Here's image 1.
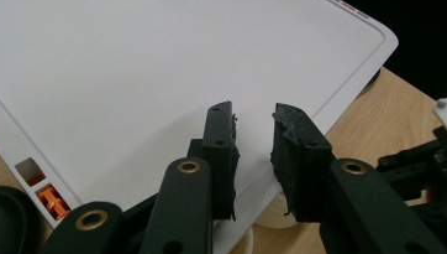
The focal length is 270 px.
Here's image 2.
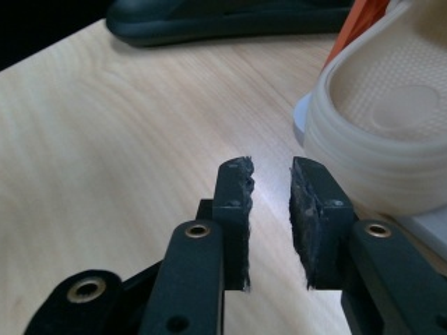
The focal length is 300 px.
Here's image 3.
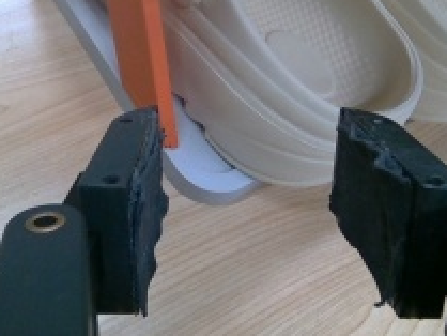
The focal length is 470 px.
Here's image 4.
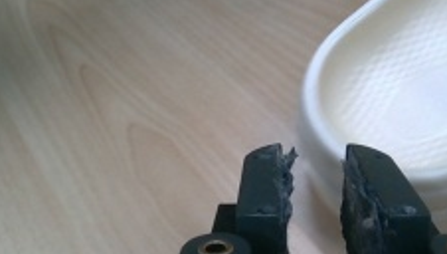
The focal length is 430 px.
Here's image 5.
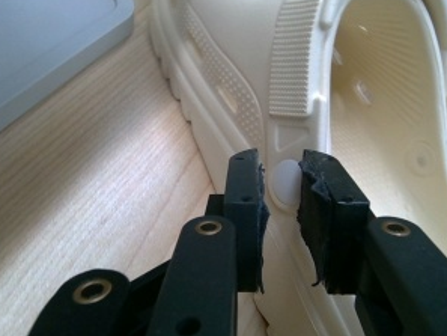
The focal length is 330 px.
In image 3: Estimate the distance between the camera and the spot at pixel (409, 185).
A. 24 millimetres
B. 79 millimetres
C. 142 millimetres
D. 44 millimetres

B. 79 millimetres

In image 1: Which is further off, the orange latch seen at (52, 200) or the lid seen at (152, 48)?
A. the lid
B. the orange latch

A. the lid

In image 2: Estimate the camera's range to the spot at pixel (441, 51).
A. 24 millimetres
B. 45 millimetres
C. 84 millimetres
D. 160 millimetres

D. 160 millimetres

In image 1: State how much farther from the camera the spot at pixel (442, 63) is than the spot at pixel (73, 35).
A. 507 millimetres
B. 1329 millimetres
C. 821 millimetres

A. 507 millimetres

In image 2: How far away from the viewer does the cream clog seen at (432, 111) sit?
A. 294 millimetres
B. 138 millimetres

B. 138 millimetres

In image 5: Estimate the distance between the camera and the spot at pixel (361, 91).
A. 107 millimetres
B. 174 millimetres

B. 174 millimetres

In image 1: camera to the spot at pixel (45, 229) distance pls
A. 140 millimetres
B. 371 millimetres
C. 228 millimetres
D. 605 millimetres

C. 228 millimetres

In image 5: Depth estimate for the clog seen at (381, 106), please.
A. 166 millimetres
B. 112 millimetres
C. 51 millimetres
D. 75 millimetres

A. 166 millimetres

